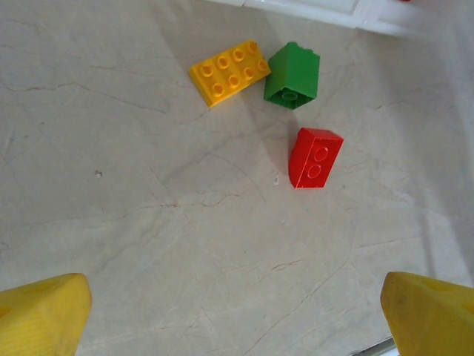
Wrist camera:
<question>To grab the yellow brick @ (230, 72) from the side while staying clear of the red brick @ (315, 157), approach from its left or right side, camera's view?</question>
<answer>left</answer>
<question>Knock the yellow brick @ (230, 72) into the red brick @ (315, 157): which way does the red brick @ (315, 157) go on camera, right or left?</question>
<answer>right</answer>
